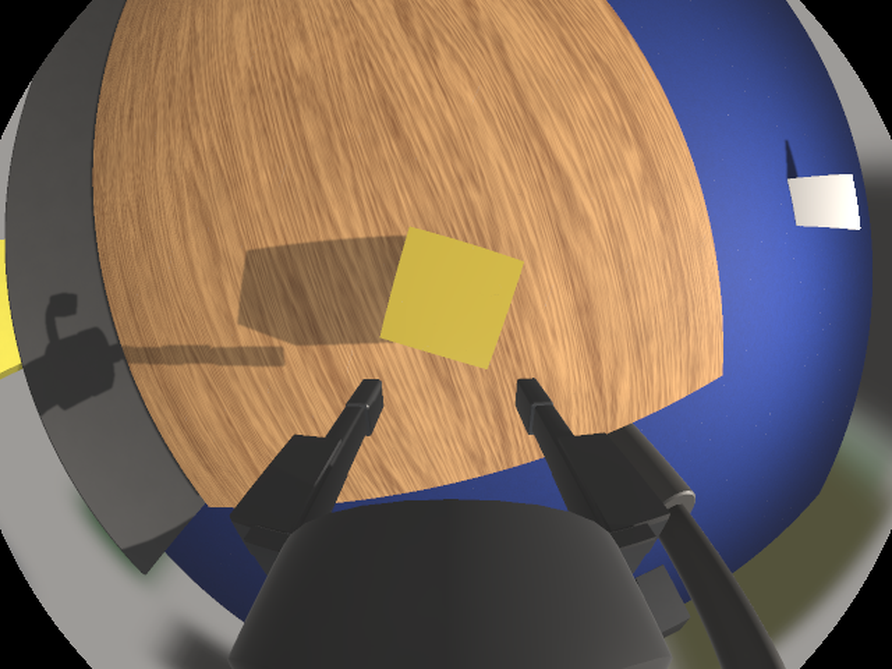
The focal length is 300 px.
How much should the hand move in the plane normal to the approach direction to point right at the block, in inches? A rough figure will do. Reply in plain English.
Approximately 0 inches right and 2 inches up.
Give the lateral move that would center the gripper on pixel (x=379, y=181). [inches] A rough figure will do. Reply in plain English.
2 inches left or so.
In the end effector's frame, what displacement reaches pixel (x=686, y=258), in inches? A rough figure will do. Reply in plain English.
About 8 inches right, 3 inches up and 3 inches forward.
Tell me the distance from the viewpoint to the block. [inches] A rough figure will do. Reply in plain English.
Close to 6 inches.
Find the offset of pixel (x=463, y=262) from the fingertip point, expressed in the gripper frame. [inches] A rough figure will do. Reply in plain English.
Estimate: 0 inches right, 3 inches up and 1 inch forward.
In the wrist-mounted camera's picture, how far above or below the tool's aim does pixel (x=379, y=181) appear, in inches? A rough figure will do. Reply in plain English.
Approximately 5 inches up.
